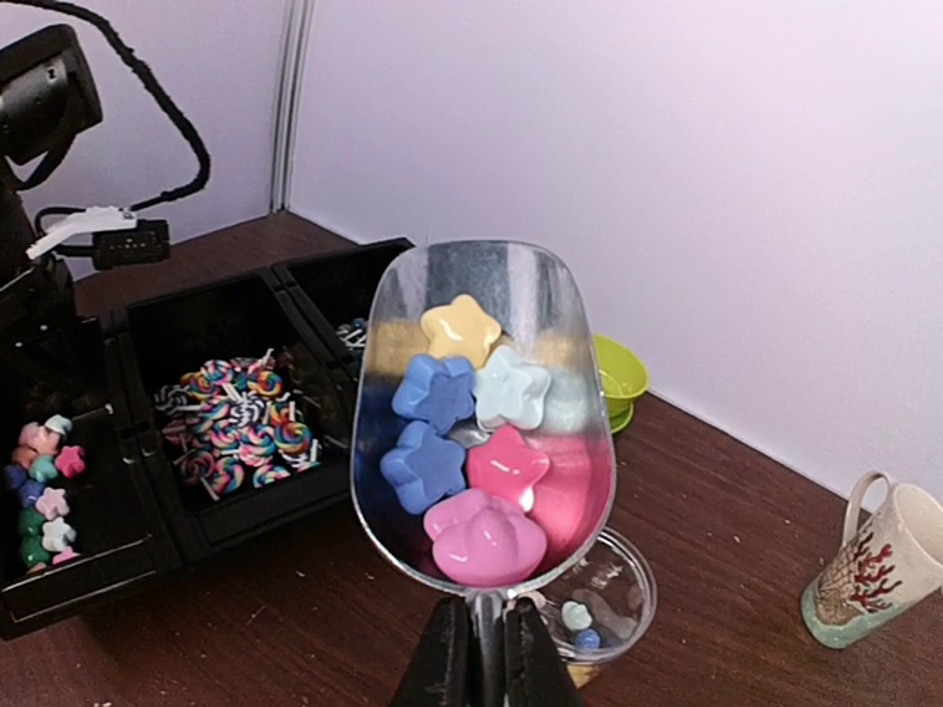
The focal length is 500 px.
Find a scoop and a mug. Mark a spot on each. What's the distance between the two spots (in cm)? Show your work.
Scoop: pixel (519, 280), depth ≈ 14.6 cm
Mug: pixel (886, 567), depth ≈ 26.5 cm
Gap across the image ≈ 34.9 cm
Depth gap = 26.5 − 14.6 = 11.9 cm
Total distance = √(gap across the image² + depth gap²) = √(34.9² + 11.9²) = 36.9 cm
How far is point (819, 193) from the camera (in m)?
0.405
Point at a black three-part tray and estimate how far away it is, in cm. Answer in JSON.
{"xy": [246, 315], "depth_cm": 33.9}
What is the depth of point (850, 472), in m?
0.485
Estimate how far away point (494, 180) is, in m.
0.595
